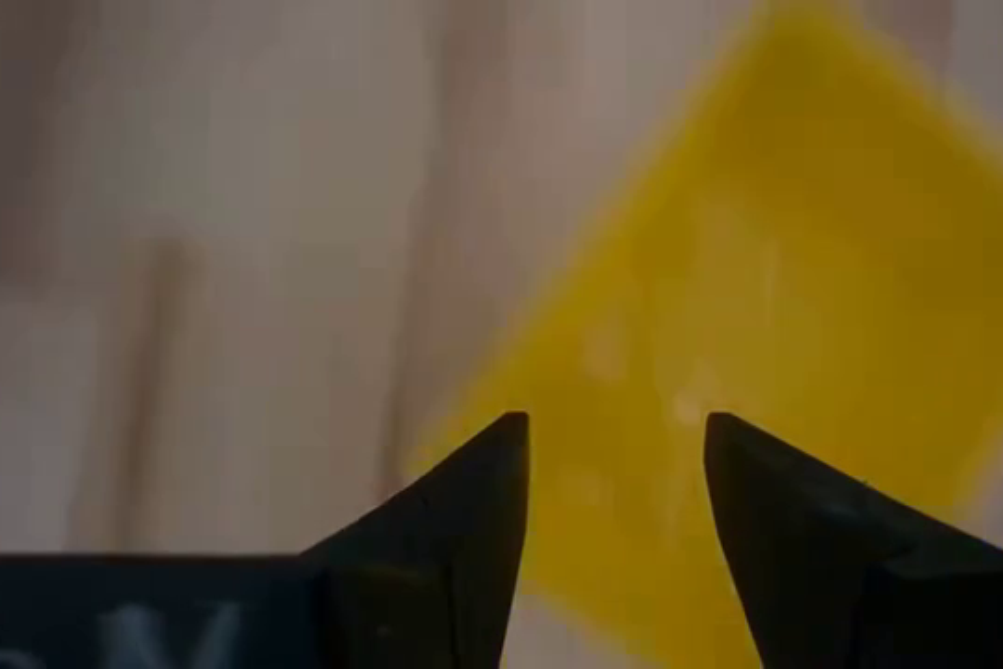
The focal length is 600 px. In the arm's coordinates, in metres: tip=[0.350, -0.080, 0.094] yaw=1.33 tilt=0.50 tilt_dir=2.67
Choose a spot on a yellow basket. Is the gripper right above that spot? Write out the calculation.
Yellow basket: pixel (836, 281)
Spot straight below the gripper: (562, 434)
Gap right in the picture: about 0.110 m
Gap up in the picture: about 0.060 m
Picture right, in the arm's axes = (cos(yaw), sin(yaw)) = (cos(1.33), sin(1.33)) = (0.238, 0.971)
Picture up, in the arm's axes = (-sin(yaw), cos(yaw)) = (-0.971, 0.238)
Move = gap right * picture right + gap up * picture up = 0.110 * (0.238, 0.971) + 0.060 * (-0.971, 0.238) = (-0.032, 0.121) m
New position = tip + move = (0.350, -0.080) + (-0.032, 0.121) = (0.318, 0.041) m
Distance to move = sqrt((-0.032)^2 + 0.121^2) = 0.125 m
Lined up (within 0.02 m)? 0.125 >= 0.02, so no
